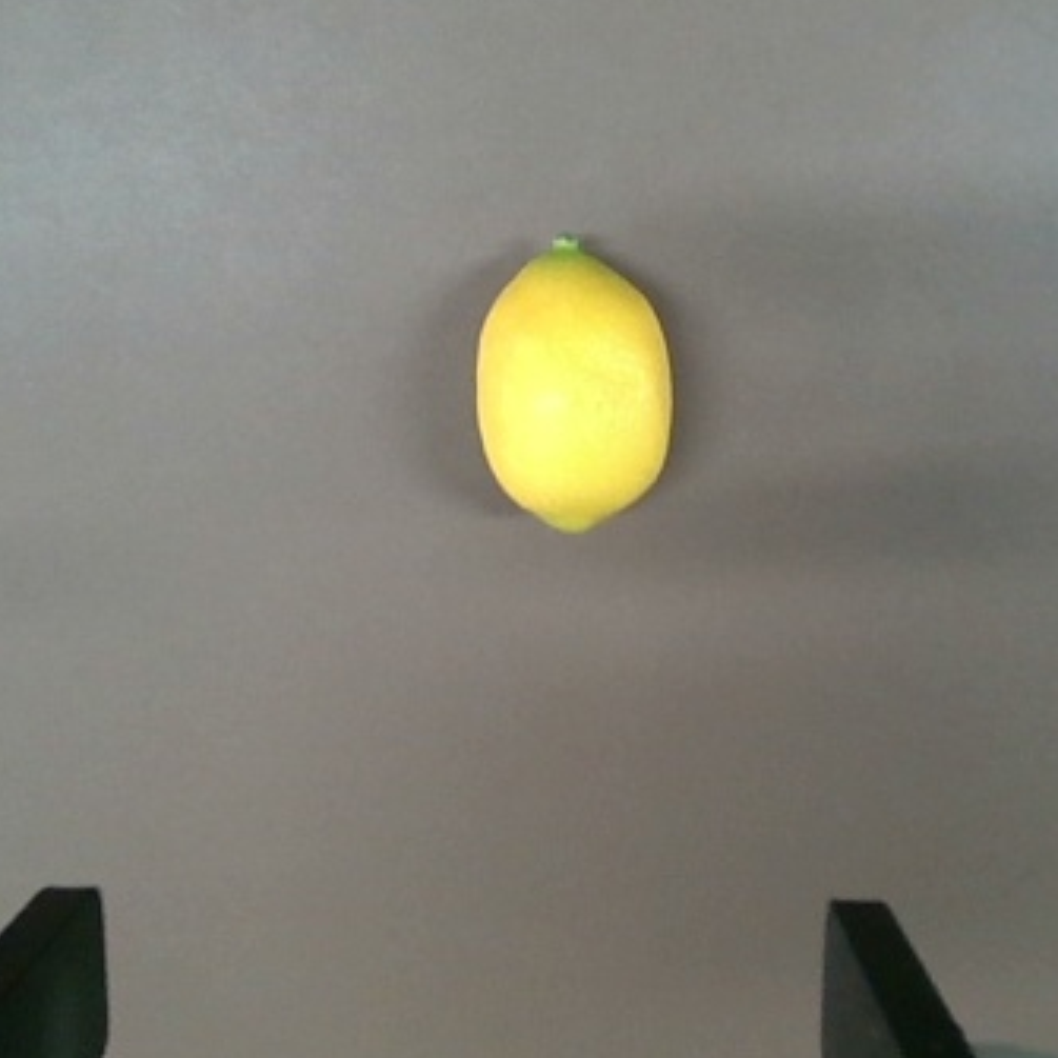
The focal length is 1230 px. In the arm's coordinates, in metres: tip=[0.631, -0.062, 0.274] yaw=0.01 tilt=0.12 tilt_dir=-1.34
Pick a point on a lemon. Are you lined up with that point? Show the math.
Lemon: pixel (573, 342)
Spot straight below the gripper: (494, 514)
Offset right in the image ≈ 0.027 m
Offset up in the image ≈ 0.065 m
Image right, in the arm's axes = (cos(yaw), sin(yaw)) = (cos(0.01), sin(0.01)) = (1.000, 0.010)
Image up, in the arm's axes = (-sin(yaw), cos(yaw)) = (-0.010, 1.000)
Move = offset right × image right + offset up × image up = 0.027 × (1.000, 0.010) + 0.065 × (-0.010, 1.000) = (0.026, 0.065) m
Goal = tip + move = (0.631, -0.062) + (0.026, 0.065) = (0.657, 0.003) m
Length of the move = √(0.026² + 0.065²) = 0.070 m
Lined up (within 0.02 m)? 0.070 ≥ 0.02, so no
